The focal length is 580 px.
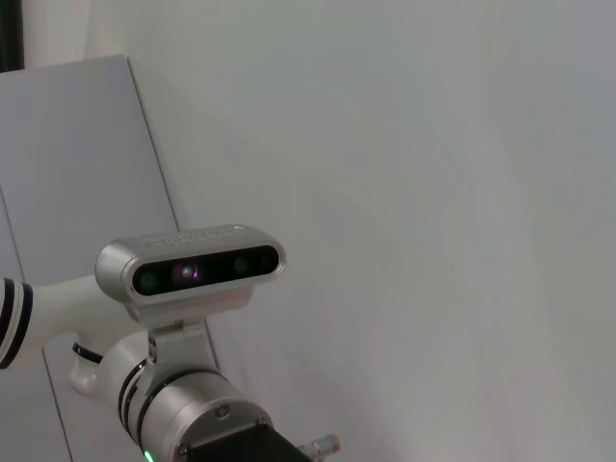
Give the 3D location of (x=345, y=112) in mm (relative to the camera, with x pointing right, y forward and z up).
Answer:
(31, 584, 121)

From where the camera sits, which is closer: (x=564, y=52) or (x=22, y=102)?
(x=564, y=52)

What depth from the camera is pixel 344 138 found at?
23.41 inches

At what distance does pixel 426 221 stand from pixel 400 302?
9.7 centimetres

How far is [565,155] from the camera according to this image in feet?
1.30

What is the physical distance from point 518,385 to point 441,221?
148mm

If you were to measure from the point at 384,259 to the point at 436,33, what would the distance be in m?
0.22

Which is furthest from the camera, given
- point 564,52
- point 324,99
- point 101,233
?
point 101,233

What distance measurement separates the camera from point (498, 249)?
0.47 metres

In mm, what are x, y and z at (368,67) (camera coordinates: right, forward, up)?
(50, 540, 152)

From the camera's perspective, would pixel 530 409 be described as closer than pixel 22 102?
Yes

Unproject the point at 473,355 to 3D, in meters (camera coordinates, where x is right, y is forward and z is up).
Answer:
(0.139, 0.512, -0.108)

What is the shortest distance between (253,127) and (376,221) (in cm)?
25.1

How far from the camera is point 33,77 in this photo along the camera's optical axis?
1.03m

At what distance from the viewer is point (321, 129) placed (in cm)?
62.4

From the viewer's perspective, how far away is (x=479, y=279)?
0.49 meters

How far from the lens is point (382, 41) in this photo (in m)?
0.52

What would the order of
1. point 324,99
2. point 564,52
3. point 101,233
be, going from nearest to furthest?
point 564,52
point 324,99
point 101,233

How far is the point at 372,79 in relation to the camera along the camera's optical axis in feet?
1.77

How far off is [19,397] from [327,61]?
27.92 inches

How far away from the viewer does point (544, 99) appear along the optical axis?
40.0 centimetres

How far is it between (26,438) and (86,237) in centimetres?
32.7

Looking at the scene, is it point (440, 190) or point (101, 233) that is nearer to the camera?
point (440, 190)
